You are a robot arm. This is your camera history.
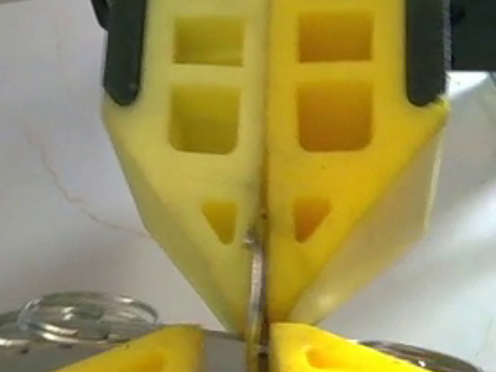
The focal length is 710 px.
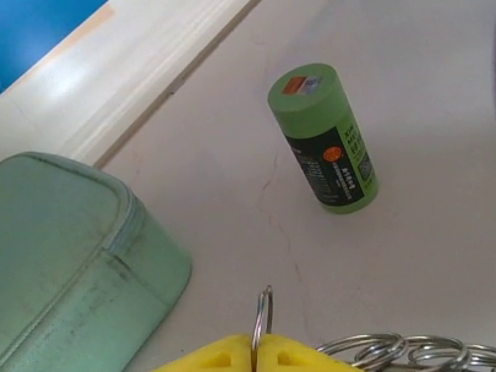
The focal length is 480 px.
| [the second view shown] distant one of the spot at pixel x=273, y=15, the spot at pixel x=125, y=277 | The spot at pixel x=273, y=15 |
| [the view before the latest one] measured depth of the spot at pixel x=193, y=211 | 9.8 cm |
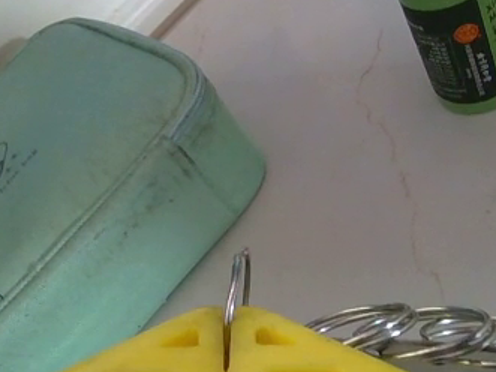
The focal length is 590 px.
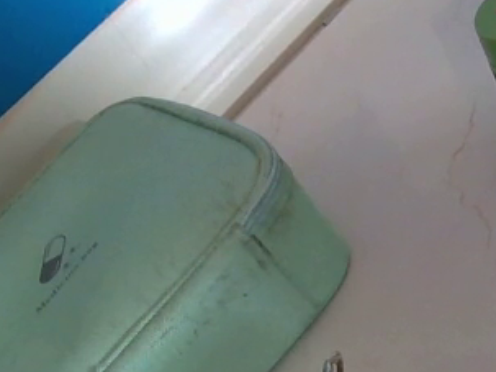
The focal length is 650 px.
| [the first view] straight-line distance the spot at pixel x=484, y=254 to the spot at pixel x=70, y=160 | 26.9 cm |
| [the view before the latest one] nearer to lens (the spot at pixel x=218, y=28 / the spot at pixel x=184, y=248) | The spot at pixel x=184, y=248 |
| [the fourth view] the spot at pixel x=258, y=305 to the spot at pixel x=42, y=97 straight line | 28.4 cm |
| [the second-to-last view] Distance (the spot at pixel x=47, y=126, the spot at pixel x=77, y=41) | 8.5 cm |
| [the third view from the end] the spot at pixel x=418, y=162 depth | 37.5 cm |
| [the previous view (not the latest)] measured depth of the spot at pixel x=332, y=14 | 46.6 cm |
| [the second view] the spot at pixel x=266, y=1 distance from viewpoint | 69.8 cm |
